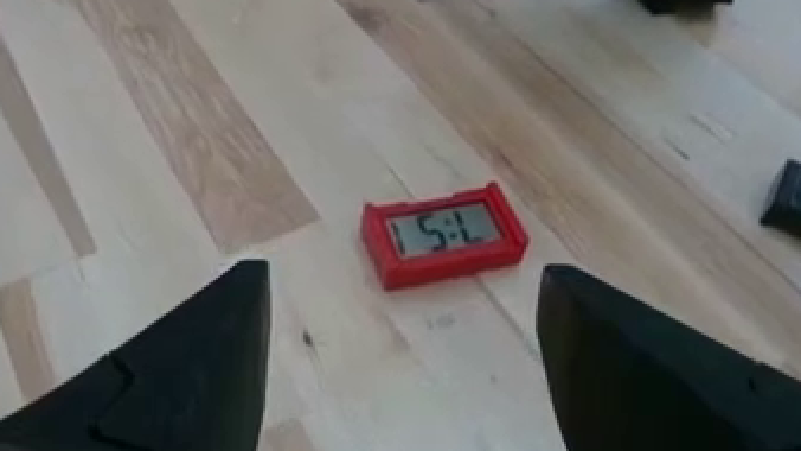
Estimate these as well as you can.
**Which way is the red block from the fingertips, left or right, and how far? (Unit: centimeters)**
3.2cm to the right

